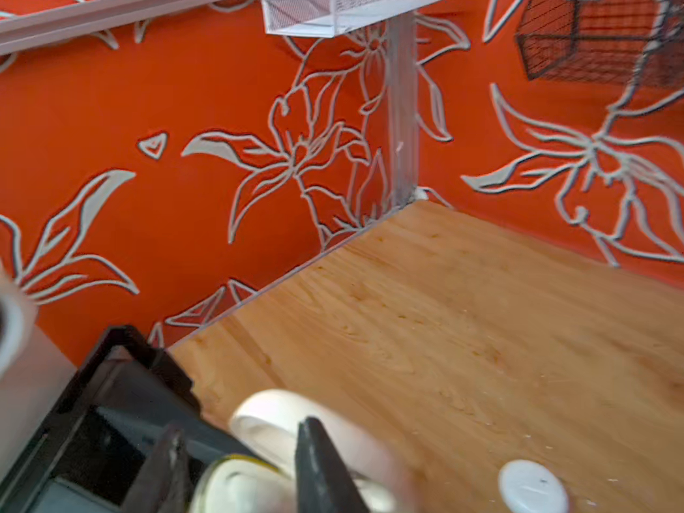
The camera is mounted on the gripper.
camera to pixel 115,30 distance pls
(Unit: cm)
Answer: 45.7 centimetres.
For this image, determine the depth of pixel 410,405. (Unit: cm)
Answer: 53.6 centimetres.
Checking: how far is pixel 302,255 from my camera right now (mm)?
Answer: 819 millimetres.
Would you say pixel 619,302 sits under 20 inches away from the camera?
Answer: No.
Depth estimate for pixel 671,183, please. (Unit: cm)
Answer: 65.0 centimetres.
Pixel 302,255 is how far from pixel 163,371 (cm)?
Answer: 63.0 centimetres.
